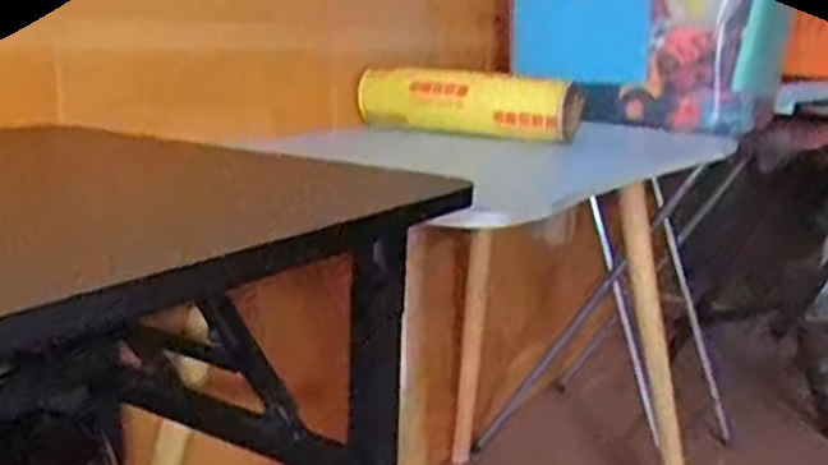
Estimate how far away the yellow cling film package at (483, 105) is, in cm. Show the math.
Edge pixels: (356, 95), (580, 115)
True size ≈ 31.8 cm
Size in pixels = √((580 - 356)² + (115 - 95)²) = 225 px
Focal length ≈ 880 px
Depth = focal length · true size / size in pixels = 880 · 31.8 / 225 = 124.4 cm
